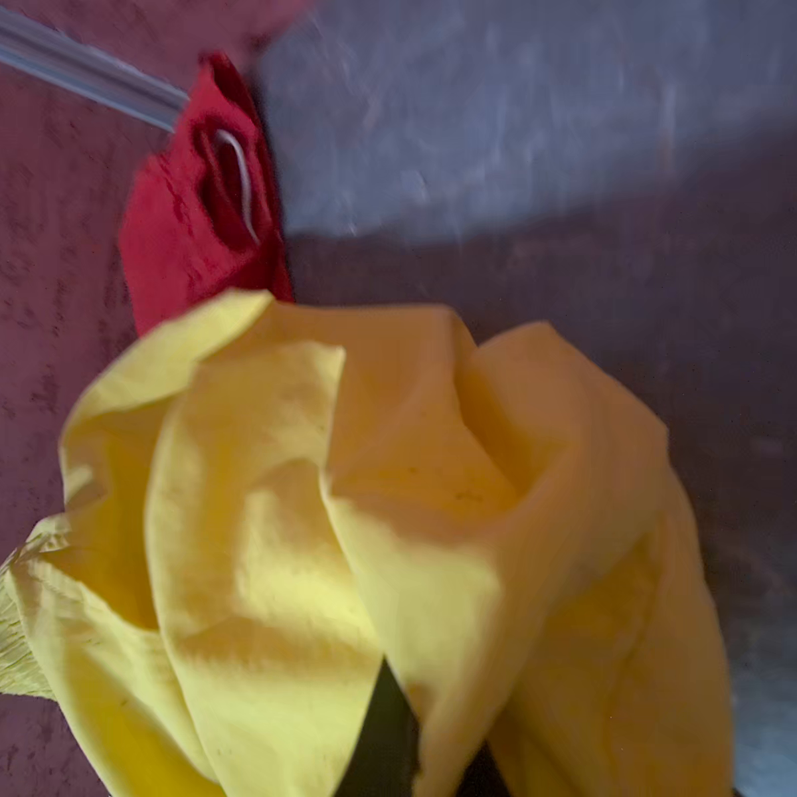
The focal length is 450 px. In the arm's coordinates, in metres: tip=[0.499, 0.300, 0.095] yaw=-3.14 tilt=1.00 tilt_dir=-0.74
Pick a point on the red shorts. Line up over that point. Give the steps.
Red shorts: pixel (196, 227)
Going straight down, the gripper lands at: (593, 575)
Gap right in the image ≈ -0.284 m
Gap up in the image ≈ 0.203 m
Image right, in the arm's axes = (cos(yaw), sin(yaw)) = (cos(-3.14), sin(-3.14)) = (-1.000, -0.002)
Image up, in the arm's axes = (-sin(yaw), cos(yaw)) = (0.002, -1.000)
Move = gap right × image right + gap up × image up = -0.284 × (-1.000, -0.002) + 0.203 × (0.002, -1.000) = (0.284, -0.202) m
New position = tip + move = (0.499, 0.300) + (0.284, -0.202) = (0.783, 0.098) m
Length of the move = √(0.284² + (-0.202)²) = 0.349 m
Lined up before the move (within 0.02 m)? 0.349 ≥ 0.02, so no
